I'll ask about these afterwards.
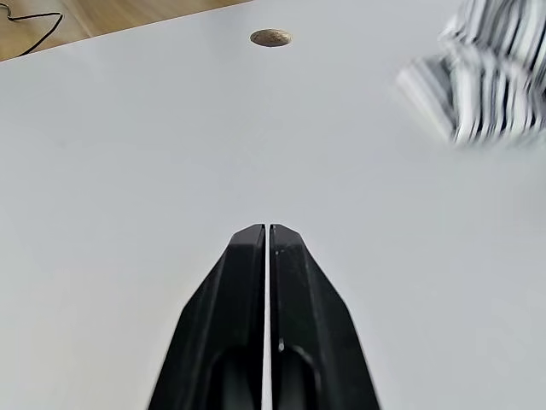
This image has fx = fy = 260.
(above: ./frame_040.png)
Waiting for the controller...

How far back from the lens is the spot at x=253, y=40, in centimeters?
29.7 cm
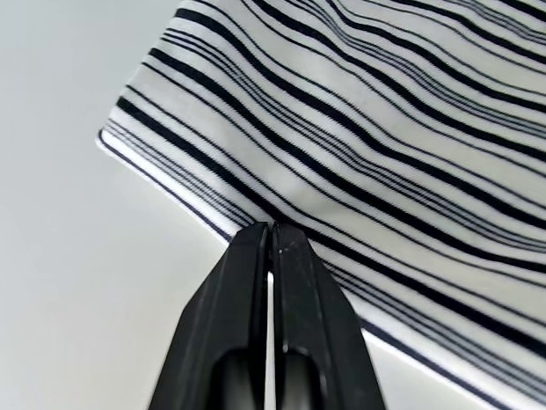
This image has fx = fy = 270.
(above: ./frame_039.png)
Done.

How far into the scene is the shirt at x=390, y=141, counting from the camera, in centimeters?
10.1 cm
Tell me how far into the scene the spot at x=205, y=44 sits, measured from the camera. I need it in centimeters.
11.1 cm
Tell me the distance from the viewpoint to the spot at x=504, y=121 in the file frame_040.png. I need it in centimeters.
20.6 cm
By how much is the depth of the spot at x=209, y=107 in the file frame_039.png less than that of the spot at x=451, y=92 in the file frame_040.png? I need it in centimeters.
12.5 cm
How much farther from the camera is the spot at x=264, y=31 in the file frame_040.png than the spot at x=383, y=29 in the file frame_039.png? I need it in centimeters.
19.7 cm
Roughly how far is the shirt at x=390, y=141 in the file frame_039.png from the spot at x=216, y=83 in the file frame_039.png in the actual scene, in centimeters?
7.1 cm
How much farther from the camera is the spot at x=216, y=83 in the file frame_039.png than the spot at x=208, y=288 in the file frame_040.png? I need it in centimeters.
4.3 cm
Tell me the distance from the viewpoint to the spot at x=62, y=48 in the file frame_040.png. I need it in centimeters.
27.7 cm
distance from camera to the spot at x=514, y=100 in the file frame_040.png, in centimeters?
20.6 cm
